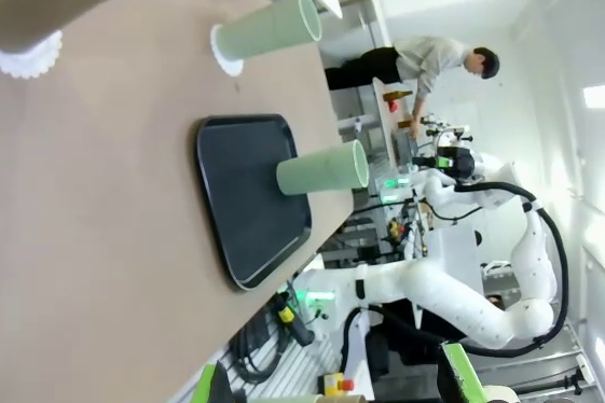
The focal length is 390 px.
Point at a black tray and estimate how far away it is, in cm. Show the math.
Pixel: (260, 223)
Edges: (236, 117), (273, 270)
Span in the image = √((273 - 236)² + (270 - 117)²) = 157 px
Physical span ≈ 26.1 cm
Distance from the camera = focal length × physical span / span in the image = 390 × 26.1 / 157 = 64.8 cm
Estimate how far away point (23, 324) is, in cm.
24.9
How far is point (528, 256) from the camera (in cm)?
96.1
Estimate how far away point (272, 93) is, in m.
0.778
